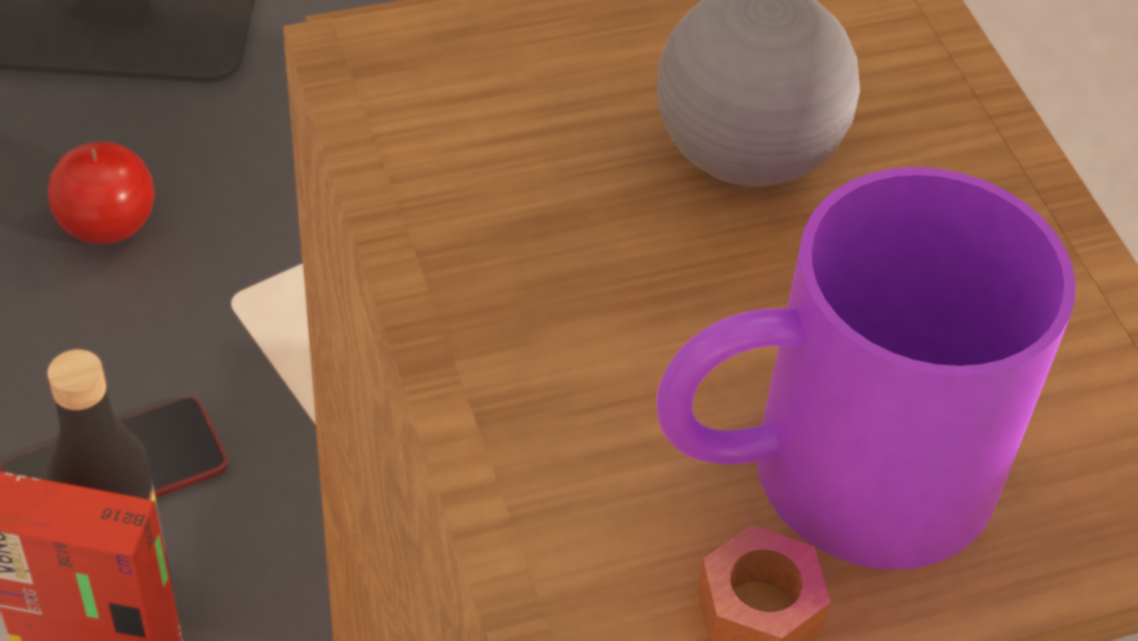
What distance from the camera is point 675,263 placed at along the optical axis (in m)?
0.633

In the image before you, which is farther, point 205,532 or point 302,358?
point 302,358

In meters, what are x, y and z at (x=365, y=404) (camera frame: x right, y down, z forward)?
(-0.073, 0.030, 0.693)

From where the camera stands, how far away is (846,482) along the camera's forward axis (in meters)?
0.537

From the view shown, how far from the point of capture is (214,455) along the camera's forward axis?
133.5 centimetres

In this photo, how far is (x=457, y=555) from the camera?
1.845ft

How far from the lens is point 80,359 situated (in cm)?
110.1

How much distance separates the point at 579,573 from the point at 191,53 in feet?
3.660

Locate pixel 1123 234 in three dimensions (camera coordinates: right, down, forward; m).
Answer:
(0.757, -0.117, 2.642)

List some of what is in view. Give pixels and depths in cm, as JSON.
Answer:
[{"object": "nut", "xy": [770, 568], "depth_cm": 55.0}]

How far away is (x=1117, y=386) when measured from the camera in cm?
61.0

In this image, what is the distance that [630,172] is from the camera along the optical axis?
659 mm

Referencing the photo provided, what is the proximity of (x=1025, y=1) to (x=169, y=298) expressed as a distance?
1.864 meters

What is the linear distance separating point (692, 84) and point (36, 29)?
1100mm

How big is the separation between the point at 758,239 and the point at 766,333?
13.2 cm

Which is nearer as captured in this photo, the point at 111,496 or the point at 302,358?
the point at 111,496

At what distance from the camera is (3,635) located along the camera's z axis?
2161 mm

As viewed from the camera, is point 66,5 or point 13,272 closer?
point 13,272
